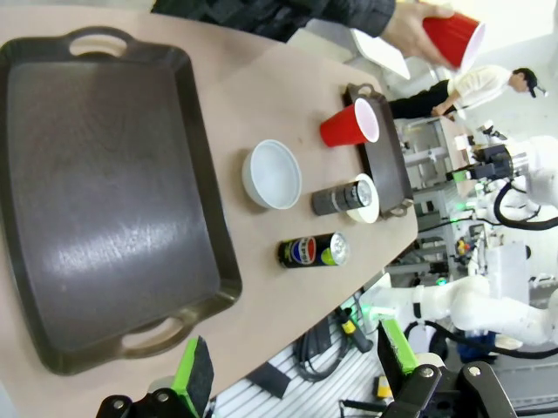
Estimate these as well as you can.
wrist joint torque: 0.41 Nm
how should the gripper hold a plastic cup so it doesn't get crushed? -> gently, with low grip force
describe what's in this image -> A tan table holds two dark trays, a white bowl, red cups and a couple of cans, with a person's hand holding one of the cups and robot arms in the background.
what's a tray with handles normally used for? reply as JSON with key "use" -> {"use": "carrying or serving items"}
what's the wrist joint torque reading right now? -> The wrist joint torque reads 0.41 Nm.
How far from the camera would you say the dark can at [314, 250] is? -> 0.480 m
